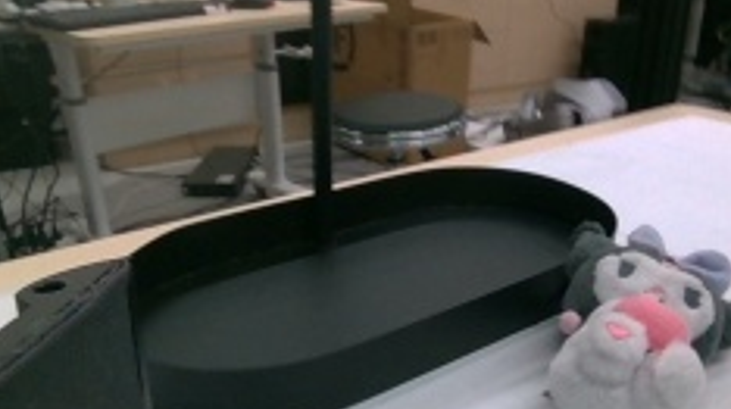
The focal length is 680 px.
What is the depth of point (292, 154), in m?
2.701
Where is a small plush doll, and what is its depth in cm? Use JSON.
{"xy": [651, 320], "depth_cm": 24.7}
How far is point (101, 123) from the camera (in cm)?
175.1
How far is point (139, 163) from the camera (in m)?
2.548
